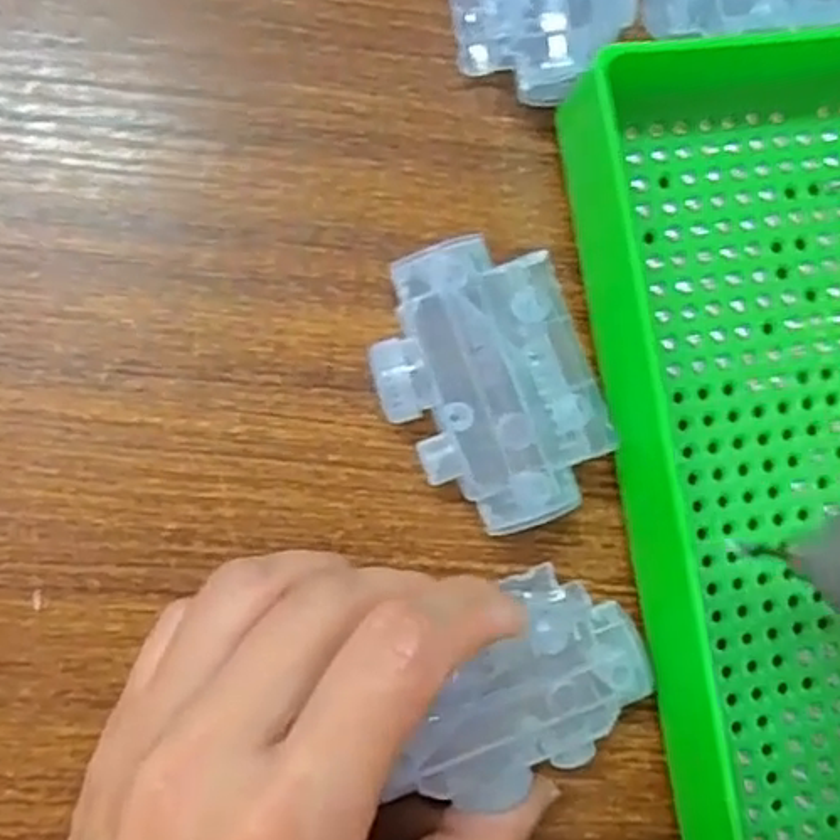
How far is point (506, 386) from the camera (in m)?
0.223
